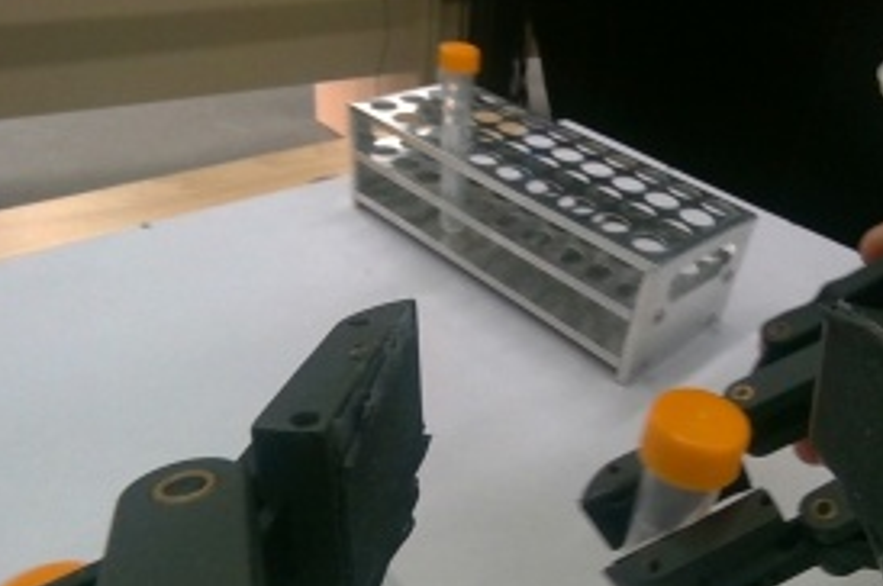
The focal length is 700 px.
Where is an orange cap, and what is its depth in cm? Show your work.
Pixel: (697, 433)
Opposite edges: (680, 487), (710, 395)
Apparent size = √((710 − 680)² + (487 − 395)²) = 97 px
Actual size ≈ 2.1 cm
Distance = focal length × actual size ÷ apparent size = 700 × 2.1 ÷ 97 = 15.2 cm
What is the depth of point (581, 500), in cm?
17.6
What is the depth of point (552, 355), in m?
0.384
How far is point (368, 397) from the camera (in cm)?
8.0
